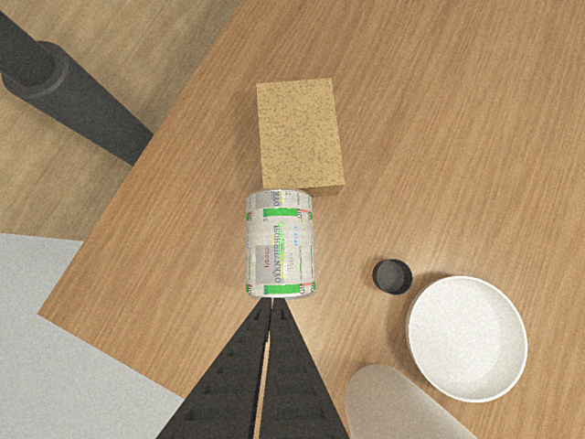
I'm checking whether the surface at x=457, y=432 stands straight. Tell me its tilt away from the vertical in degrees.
about 2°
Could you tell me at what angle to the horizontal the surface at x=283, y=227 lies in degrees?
about 9°
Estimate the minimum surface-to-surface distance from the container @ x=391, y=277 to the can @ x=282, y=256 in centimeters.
about 7.5 centimeters
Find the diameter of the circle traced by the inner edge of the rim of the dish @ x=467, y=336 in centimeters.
about 12.3 centimeters
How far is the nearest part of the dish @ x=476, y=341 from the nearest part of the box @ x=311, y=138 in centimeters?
about 14.8 centimeters
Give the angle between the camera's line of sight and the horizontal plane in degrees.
about 80°
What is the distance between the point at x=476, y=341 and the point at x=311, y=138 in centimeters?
about 30.5 centimeters
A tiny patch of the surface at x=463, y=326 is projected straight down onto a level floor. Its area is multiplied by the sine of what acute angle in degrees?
about 90°
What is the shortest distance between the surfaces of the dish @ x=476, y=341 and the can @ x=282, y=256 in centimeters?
about 11.0 centimeters
